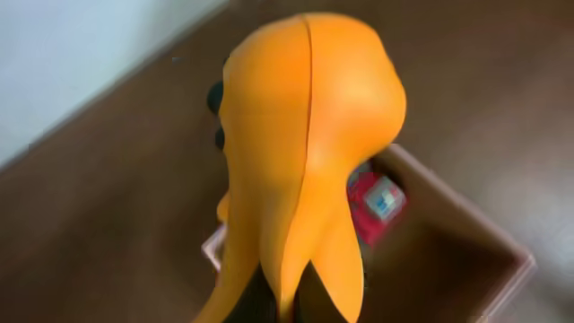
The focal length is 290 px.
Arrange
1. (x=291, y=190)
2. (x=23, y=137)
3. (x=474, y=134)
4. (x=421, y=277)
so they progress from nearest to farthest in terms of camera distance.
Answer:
(x=291, y=190) → (x=421, y=277) → (x=474, y=134) → (x=23, y=137)

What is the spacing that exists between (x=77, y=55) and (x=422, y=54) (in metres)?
0.473

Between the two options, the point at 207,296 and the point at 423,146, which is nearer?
the point at 207,296

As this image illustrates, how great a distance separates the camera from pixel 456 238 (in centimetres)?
31.2

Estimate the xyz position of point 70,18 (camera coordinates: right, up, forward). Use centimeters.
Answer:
(-27.3, 18.0, 36.0)

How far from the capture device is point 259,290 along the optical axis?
0.067 meters

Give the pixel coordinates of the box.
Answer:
(502,259)

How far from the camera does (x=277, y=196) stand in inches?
3.16

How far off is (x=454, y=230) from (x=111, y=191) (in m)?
0.420

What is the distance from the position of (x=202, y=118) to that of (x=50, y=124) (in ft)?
0.784

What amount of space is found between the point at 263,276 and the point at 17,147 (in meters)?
0.526

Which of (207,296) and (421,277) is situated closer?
(421,277)

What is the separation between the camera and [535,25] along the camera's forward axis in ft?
1.275

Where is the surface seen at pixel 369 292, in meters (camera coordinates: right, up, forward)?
(0.085, -0.137, 0.306)

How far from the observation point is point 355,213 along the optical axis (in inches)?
11.49

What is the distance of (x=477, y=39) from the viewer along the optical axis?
393 mm

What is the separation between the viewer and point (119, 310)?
335 millimetres

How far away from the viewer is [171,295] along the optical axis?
1.095 ft
